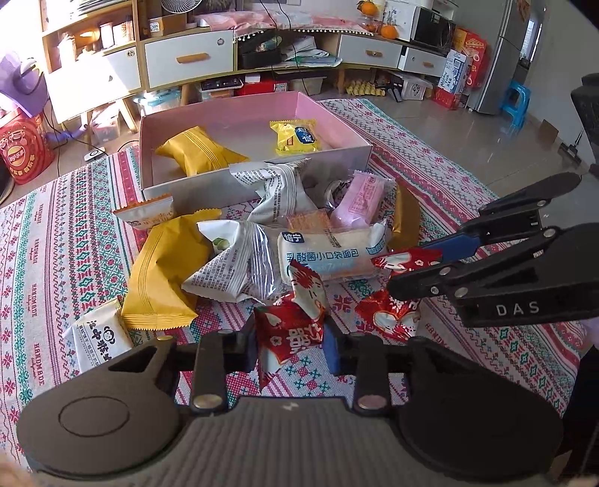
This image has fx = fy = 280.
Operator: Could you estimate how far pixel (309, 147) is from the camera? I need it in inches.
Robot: 12.5 in.
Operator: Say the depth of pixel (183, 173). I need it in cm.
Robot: 31.2 cm.
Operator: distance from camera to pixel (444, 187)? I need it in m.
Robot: 0.339 m.
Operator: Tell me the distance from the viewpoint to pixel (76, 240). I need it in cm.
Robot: 23.9 cm.
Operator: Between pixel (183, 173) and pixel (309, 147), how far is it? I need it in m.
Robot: 0.156 m.
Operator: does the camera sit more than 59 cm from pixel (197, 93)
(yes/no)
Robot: Yes.
